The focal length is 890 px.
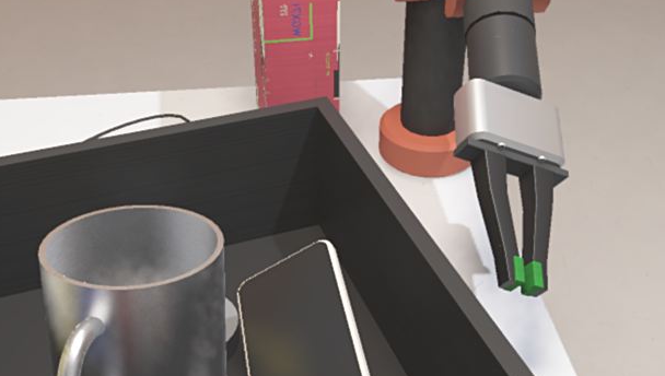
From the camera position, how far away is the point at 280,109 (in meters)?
0.689

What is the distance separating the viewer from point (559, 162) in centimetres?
62.9

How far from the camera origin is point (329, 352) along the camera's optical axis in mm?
527

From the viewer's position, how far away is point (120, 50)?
2.634 meters

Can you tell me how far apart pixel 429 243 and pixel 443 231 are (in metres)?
0.206

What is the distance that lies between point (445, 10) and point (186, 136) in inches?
9.57

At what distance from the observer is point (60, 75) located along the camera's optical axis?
8.224 feet

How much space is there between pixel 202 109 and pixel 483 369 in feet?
1.690

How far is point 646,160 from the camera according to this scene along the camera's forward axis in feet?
7.072

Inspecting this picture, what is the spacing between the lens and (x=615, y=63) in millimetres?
2564

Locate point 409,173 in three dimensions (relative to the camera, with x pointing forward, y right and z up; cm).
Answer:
(82.1, 7.1, 1.4)

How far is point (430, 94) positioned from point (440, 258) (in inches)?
10.96

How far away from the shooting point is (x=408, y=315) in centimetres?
59.4

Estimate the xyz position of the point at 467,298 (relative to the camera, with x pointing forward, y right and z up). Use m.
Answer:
(0.514, 0.078, -0.064)

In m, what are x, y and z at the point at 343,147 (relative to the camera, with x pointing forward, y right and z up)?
(0.650, 0.008, 0.030)

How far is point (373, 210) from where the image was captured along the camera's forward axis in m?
0.617
